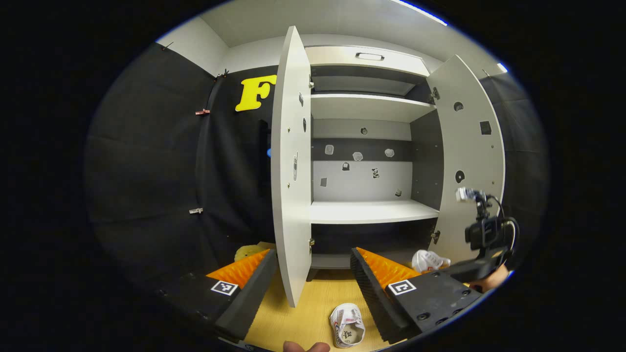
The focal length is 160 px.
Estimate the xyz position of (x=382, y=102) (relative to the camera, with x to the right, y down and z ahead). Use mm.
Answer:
(249, -304, 457)

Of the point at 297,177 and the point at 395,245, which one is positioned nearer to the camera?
the point at 297,177

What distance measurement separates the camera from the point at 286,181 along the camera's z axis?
0.757ft

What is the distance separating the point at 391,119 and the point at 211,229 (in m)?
1.282

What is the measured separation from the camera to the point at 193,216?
2.392 ft

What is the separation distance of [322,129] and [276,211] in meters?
0.609

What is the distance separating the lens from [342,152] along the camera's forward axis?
720 mm

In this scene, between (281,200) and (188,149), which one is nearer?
(281,200)

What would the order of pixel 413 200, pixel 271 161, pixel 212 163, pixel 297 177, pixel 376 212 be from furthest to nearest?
pixel 212 163
pixel 413 200
pixel 376 212
pixel 297 177
pixel 271 161

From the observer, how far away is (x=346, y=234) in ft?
2.291

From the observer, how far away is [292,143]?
26.4 centimetres

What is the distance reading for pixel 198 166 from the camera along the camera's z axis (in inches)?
30.98

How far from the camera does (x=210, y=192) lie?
84.0cm

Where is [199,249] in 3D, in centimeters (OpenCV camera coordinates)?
(-73.2, 52.4, 71.1)

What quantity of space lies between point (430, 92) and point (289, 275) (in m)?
0.770

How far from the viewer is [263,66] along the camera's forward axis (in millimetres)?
818

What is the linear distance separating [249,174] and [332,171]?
490 mm

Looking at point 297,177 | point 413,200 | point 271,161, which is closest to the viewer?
point 271,161

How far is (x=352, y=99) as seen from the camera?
453 millimetres

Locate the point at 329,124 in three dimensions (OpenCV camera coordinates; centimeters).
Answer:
(8.1, -29.6, 71.3)

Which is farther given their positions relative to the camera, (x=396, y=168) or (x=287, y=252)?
(x=396, y=168)

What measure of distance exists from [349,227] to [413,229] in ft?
1.053

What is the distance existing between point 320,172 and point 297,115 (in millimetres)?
476
